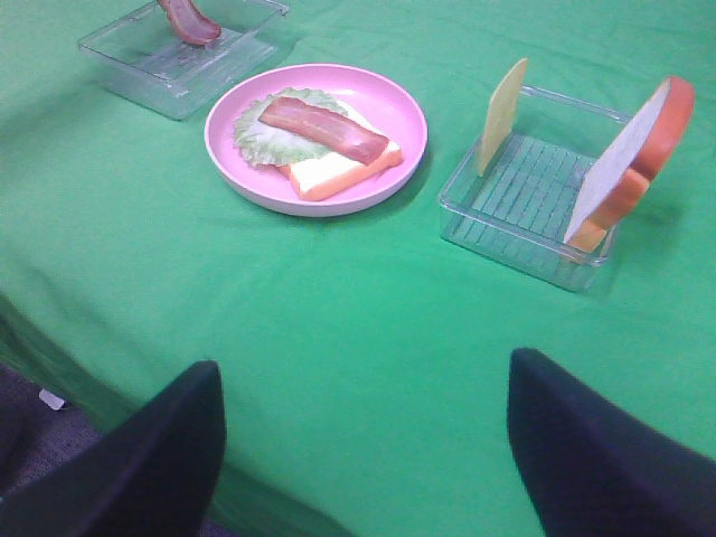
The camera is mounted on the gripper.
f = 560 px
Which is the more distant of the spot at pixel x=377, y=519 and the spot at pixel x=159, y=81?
spot at pixel x=159, y=81
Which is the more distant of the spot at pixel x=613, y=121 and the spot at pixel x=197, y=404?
spot at pixel x=613, y=121
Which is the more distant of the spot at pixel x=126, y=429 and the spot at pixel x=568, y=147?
spot at pixel x=568, y=147
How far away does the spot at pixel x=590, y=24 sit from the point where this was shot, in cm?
71.9
